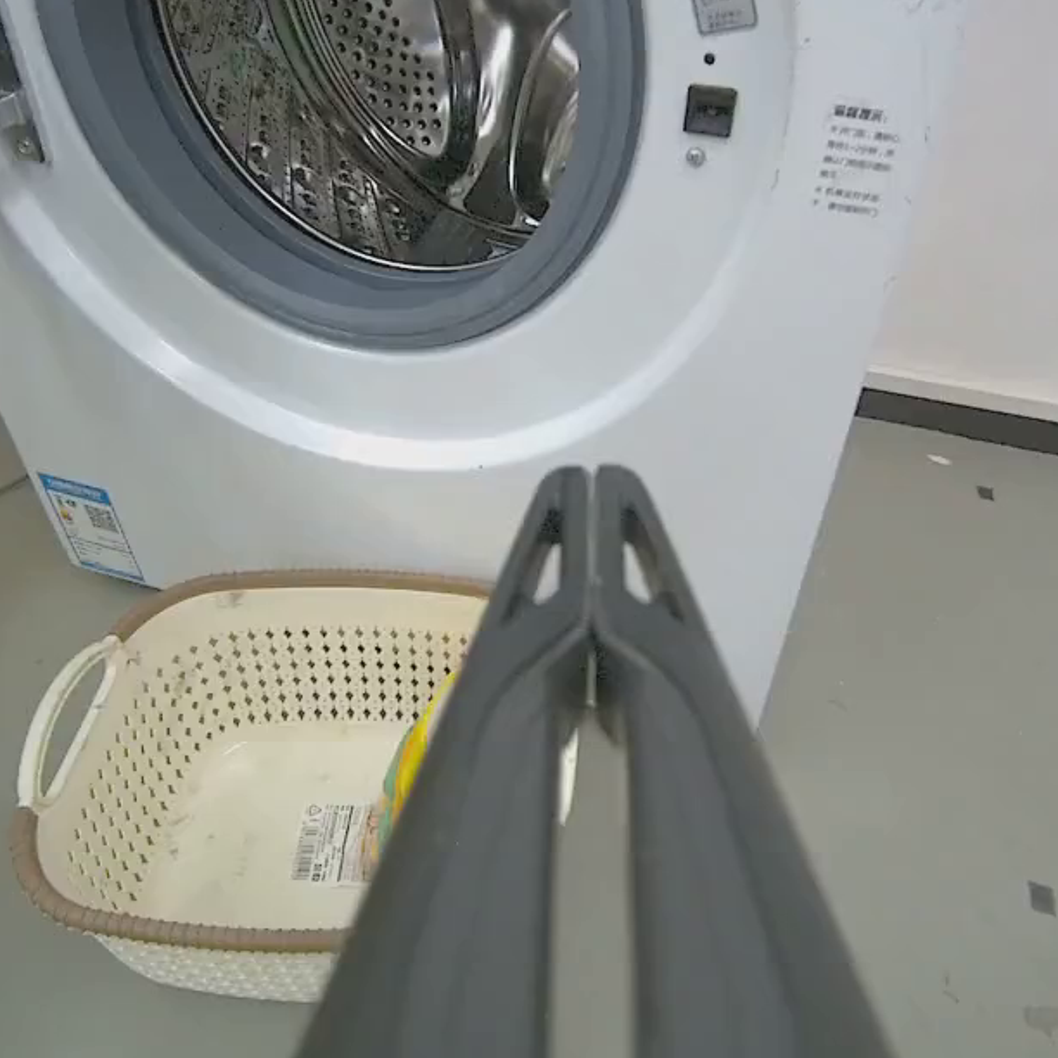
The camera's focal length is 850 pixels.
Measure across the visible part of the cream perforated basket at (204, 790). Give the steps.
Actual span: about 24.5 cm
Edge pixels: (130, 965), (296, 574)
Apparent span = sqrt((296 - 130)^2 + (965 - 574)^2) = 425 px
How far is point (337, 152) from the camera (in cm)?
80.3
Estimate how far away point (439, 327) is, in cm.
50.5
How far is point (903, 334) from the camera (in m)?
0.936
